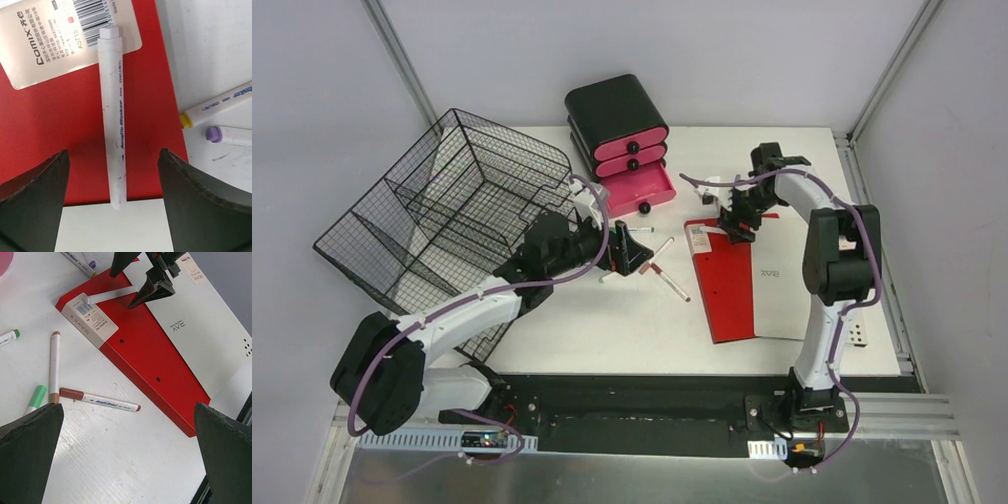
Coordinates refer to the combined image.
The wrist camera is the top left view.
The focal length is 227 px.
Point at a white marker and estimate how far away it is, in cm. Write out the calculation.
Location: (113, 105)
Edges: (103, 118), (123, 117)
Size in the image = √((123 - 103)² + (118 - 117)²) = 20 px
Actual size ≈ 1.3 cm
Distance = focal length × actual size / size in the image = 227 × 1.3 / 20 = 14.8 cm
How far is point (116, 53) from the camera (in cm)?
12.5
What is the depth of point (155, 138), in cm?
15.5
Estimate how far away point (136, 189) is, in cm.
17.3
